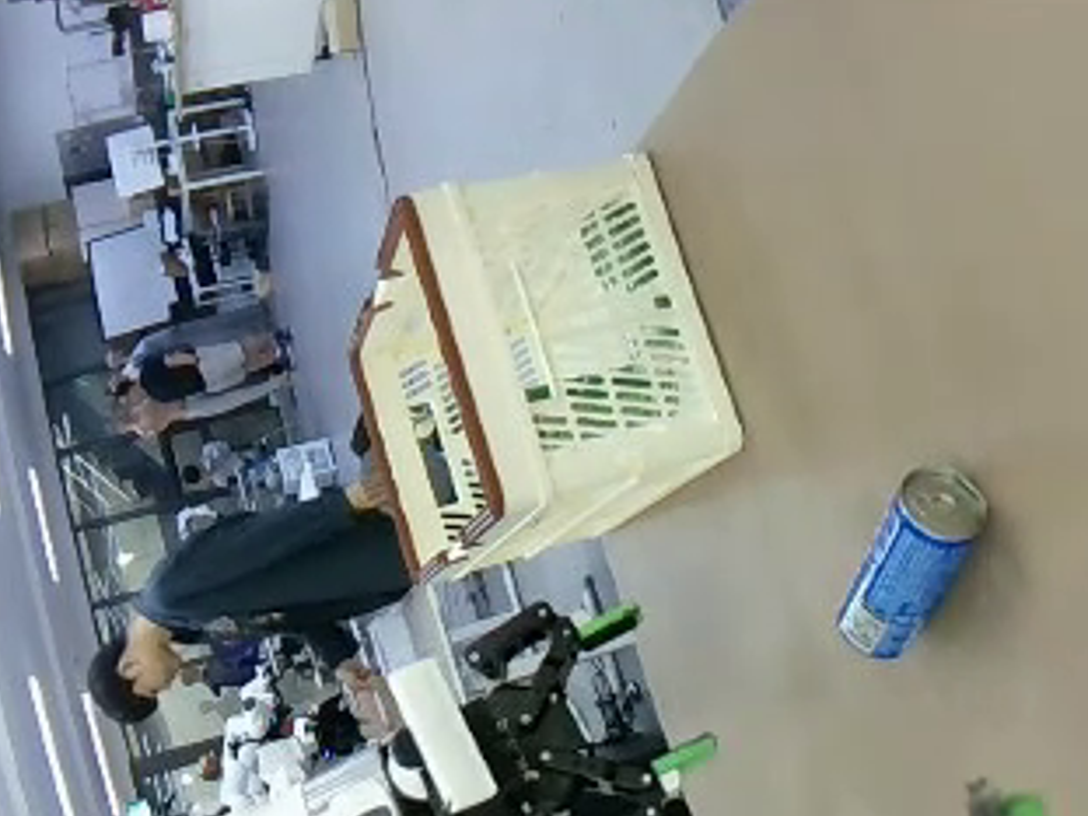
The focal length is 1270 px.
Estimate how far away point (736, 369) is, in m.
0.946
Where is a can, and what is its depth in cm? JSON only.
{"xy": [914, 558], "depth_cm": 70.3}
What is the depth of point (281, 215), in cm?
578.5
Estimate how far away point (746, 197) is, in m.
0.864
